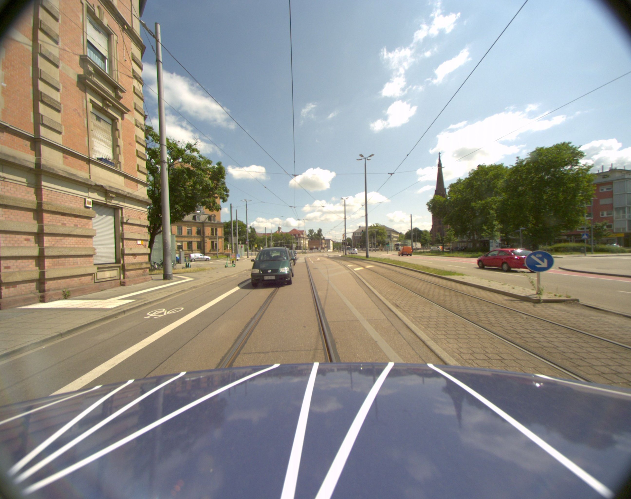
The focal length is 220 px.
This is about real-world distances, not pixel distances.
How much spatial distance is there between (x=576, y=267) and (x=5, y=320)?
2687 cm

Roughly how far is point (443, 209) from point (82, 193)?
7037 cm

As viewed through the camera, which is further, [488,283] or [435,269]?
[435,269]

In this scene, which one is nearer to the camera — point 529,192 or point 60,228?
point 60,228

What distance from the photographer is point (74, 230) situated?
24.6ft

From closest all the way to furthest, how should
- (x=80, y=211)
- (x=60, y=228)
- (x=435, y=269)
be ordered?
(x=60, y=228)
(x=80, y=211)
(x=435, y=269)

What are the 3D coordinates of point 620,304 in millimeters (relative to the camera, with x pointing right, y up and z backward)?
(8012, -1375, -5842)

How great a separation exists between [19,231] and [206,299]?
5.12m

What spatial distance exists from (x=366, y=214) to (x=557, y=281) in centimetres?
2239

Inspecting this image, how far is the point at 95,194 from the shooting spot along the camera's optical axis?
8290mm

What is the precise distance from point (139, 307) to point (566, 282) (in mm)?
16443

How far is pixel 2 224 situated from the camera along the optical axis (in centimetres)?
583

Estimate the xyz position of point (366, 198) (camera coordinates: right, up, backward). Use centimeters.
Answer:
(695, 741, -3082)

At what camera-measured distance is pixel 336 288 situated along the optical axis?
29.8ft

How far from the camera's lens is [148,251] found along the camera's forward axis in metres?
11.0

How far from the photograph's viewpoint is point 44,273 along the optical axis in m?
6.60

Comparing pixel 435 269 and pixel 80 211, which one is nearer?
pixel 80 211

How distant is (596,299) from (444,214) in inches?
2337

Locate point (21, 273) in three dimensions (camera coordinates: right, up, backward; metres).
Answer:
(-8.22, -0.58, -6.18)

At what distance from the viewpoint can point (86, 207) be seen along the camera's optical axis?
785 cm

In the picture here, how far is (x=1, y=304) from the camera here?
18.8 feet

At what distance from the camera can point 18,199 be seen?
6136mm

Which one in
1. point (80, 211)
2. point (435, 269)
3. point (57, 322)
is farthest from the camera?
point (435, 269)
